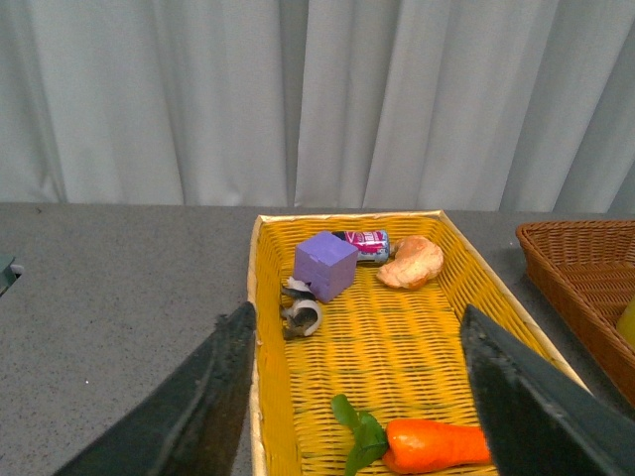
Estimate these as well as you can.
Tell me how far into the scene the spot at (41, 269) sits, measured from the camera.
54.6 centimeters
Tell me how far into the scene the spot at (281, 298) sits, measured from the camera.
49.2 centimeters
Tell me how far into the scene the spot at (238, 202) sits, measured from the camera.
72.3 centimeters
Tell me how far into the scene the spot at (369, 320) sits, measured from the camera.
48.2 centimeters
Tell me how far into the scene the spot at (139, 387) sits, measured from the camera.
39.4 centimeters
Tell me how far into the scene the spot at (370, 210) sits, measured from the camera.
73.4 centimeters
